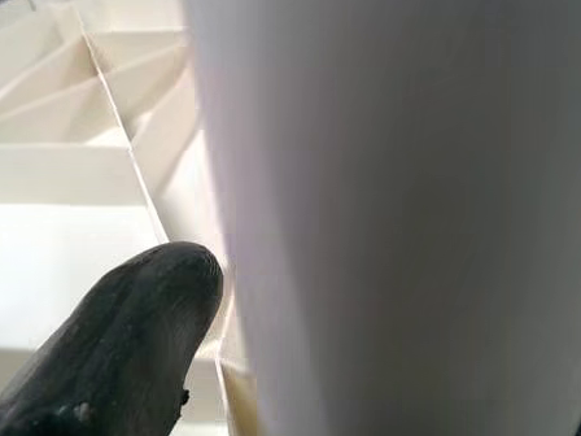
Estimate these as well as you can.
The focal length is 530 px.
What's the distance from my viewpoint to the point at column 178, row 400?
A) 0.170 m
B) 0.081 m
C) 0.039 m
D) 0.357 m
B
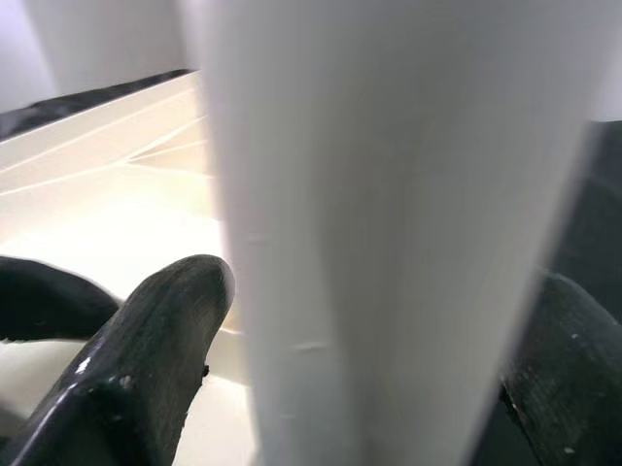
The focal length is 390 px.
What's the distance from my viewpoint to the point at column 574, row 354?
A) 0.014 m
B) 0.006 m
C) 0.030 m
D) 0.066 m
D
